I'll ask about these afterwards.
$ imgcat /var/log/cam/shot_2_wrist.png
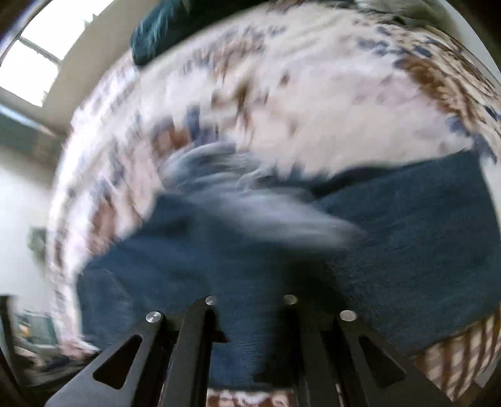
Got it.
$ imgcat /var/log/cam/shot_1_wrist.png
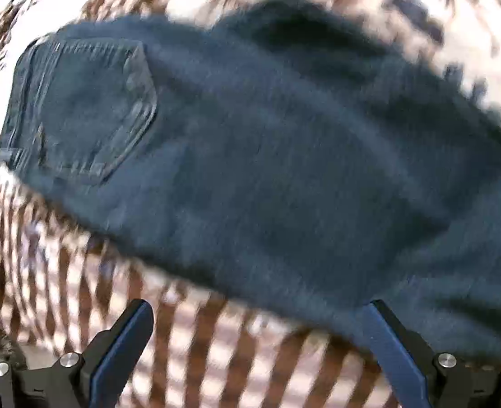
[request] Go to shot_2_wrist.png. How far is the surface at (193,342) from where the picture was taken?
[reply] It's 6.3 centimetres away.
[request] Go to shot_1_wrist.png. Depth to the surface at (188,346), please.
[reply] Somewhere near 18.3 centimetres.
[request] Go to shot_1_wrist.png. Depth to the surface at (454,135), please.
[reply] It's roughly 14.3 centimetres from the lens.
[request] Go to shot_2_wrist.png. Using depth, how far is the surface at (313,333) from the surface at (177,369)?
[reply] roughly 5.7 centimetres
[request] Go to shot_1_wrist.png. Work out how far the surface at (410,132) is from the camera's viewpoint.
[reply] That's 15.1 centimetres.
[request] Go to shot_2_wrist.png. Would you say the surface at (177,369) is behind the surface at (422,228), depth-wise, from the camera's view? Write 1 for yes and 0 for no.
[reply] 0
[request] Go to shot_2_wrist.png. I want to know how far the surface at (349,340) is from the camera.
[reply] It's 6.2 centimetres away.
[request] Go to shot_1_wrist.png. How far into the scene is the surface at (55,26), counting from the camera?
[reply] It's about 22.0 centimetres away.
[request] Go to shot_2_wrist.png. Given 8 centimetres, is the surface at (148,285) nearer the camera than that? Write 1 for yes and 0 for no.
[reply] 0
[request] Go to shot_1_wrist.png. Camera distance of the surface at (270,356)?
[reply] It's 17.0 centimetres away.
